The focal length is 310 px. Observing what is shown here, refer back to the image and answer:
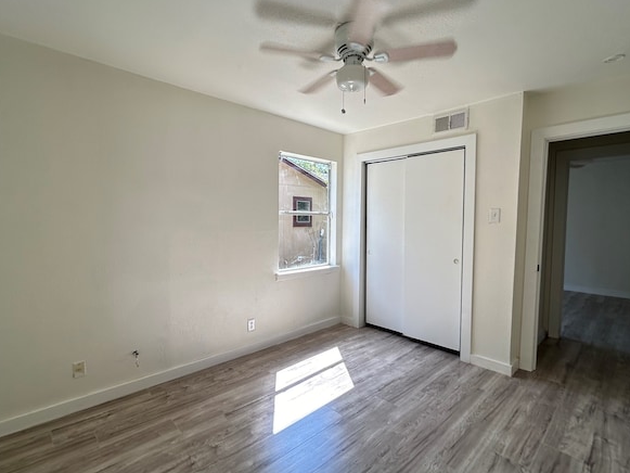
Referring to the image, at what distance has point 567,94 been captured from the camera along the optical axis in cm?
273

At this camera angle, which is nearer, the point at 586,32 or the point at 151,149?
the point at 586,32

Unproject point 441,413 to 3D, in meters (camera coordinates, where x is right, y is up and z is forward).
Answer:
(0.92, -1.29, 2.29)

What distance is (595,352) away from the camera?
343 cm

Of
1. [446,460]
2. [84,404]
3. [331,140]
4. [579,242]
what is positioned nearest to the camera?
[446,460]

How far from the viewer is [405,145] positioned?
11.7 feet

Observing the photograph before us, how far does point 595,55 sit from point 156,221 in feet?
11.1

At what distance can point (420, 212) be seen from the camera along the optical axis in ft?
11.5

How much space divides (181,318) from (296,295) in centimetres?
134

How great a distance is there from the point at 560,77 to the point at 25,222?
397 centimetres

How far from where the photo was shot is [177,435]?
6.53ft

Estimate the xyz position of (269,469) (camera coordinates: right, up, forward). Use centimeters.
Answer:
(-26, -131, 173)

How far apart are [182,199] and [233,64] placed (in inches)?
45.6

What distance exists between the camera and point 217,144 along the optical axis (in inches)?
113

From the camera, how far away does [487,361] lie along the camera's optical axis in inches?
118

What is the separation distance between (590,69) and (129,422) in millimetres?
4157

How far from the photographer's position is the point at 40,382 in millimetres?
2039

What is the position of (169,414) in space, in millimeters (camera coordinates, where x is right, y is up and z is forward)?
(-1052, -1286, 2197)

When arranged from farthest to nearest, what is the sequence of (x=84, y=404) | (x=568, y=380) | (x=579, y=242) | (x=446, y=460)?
(x=579, y=242) > (x=568, y=380) > (x=84, y=404) > (x=446, y=460)

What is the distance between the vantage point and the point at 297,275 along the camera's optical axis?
360 centimetres

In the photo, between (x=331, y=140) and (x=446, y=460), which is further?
(x=331, y=140)

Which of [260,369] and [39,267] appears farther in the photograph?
[260,369]

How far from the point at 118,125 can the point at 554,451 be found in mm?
3662
